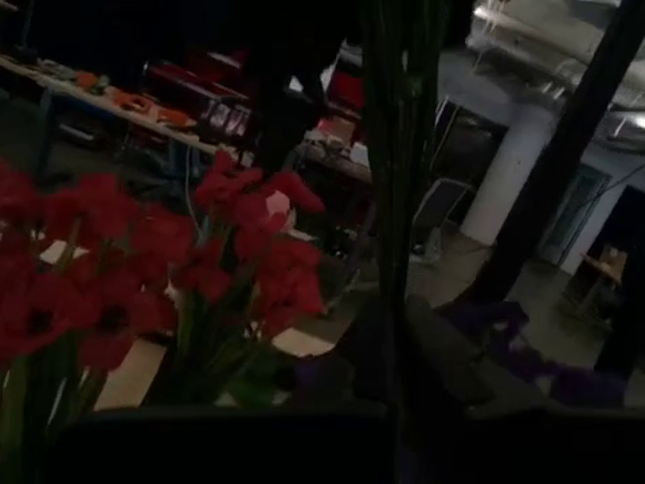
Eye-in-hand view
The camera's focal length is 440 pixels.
Q: Quick one: the surface at 546,253 nearer the lens than the surface at 167,128?
[A] No
[B] Yes
A: [A] No
Q: How much farther away does the surface at 192,82 sit than the surface at 484,410?
[A] 3.70 m
[B] 6.67 m
[C] 12.00 m
A: [A] 3.70 m
Q: Depth ordering question: the surface at 172,291 in front of the surface at 16,343 relative to the camera?
[A] Yes
[B] No
A: [B] No
Q: At what distance from the camera does the surface at 582,194 appear?
[A] 10.01 m
[B] 4.96 m
A: [B] 4.96 m
